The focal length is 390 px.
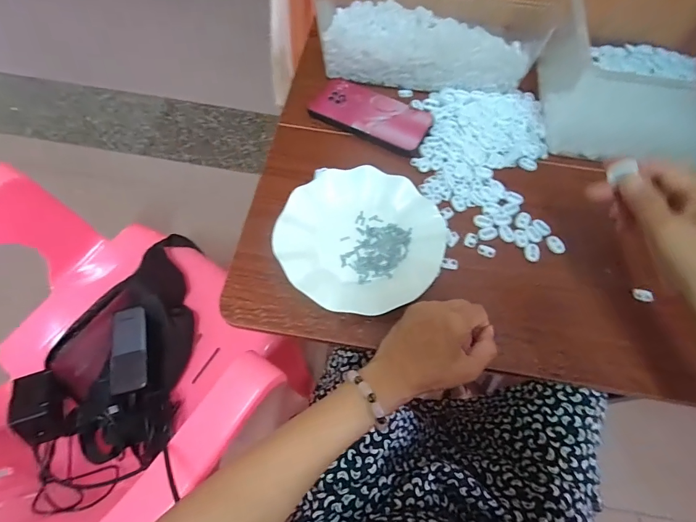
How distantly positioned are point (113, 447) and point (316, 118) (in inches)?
21.78

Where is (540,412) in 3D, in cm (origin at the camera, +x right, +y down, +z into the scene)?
(24.2, 19.1, 49.0)

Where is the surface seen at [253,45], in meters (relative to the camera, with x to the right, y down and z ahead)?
(-0.405, -0.925, 1.672)

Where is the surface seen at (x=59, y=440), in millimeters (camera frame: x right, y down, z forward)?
(-397, 247, 535)

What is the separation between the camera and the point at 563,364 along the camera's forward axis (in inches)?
16.35

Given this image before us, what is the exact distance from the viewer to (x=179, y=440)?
0.403 meters

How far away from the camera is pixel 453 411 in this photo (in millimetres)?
597

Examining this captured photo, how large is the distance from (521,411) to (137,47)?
6.331 feet

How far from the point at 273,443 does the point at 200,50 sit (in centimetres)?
181.0

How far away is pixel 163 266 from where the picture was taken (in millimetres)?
636

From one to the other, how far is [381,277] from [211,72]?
65.27 inches

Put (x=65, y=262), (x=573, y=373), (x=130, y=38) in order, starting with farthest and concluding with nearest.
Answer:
(x=130, y=38), (x=65, y=262), (x=573, y=373)

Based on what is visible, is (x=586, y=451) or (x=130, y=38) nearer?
(x=586, y=451)

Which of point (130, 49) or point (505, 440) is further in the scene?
point (130, 49)

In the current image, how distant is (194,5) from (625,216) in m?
1.805

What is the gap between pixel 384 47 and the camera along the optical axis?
526mm

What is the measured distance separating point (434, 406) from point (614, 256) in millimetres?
343

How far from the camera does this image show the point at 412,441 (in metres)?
0.511

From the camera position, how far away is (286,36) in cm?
90.5

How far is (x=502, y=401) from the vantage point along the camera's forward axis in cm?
54.8

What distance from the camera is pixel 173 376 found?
59.3 centimetres

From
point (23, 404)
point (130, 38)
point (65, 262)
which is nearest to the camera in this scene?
point (23, 404)

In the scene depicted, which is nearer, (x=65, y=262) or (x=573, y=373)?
(x=573, y=373)
